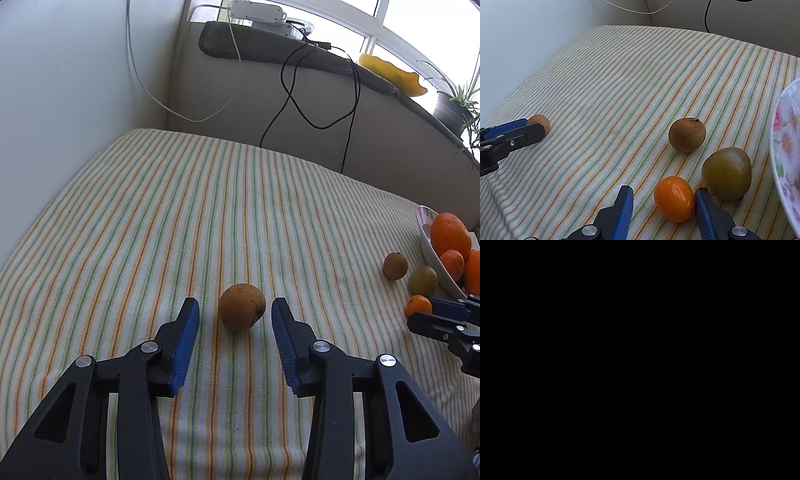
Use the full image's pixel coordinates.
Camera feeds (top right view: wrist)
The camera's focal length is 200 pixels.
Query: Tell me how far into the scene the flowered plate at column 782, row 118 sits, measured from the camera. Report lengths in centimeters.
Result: 11.6
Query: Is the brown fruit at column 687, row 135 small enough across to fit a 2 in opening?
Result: Yes.
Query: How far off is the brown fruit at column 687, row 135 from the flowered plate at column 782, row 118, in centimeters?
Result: 6.6
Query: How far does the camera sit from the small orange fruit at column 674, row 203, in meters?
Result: 0.111
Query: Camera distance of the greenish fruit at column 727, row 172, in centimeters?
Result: 10.8
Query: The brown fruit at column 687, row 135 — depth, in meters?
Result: 0.137
